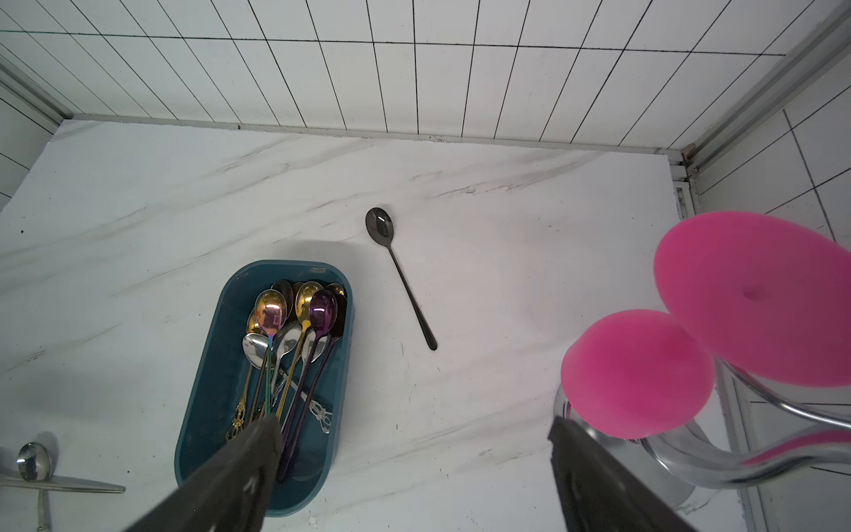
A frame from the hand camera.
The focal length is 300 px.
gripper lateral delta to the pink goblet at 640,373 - 14.2 cm to the right
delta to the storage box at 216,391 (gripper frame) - 23.4 cm to the left, 19.2 cm down, 18.8 cm forward
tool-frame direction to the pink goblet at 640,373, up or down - Down
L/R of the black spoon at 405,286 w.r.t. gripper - Left
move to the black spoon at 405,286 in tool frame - 1.4 cm to the left, 12.2 cm down, 30.0 cm forward
